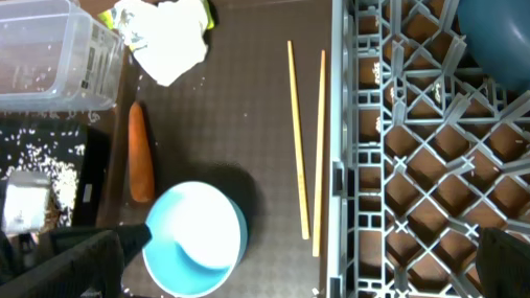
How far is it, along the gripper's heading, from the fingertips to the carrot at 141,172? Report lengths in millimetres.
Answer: 293
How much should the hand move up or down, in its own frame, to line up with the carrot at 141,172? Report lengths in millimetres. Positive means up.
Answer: -148
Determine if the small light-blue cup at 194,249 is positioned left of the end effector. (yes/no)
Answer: yes
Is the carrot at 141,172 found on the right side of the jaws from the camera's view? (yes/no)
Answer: no
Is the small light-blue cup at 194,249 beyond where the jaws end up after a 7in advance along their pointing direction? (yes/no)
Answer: yes
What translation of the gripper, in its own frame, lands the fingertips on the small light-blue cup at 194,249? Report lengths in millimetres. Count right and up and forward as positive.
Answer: (-133, -224, 240)
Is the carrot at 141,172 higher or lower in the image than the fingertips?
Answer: higher
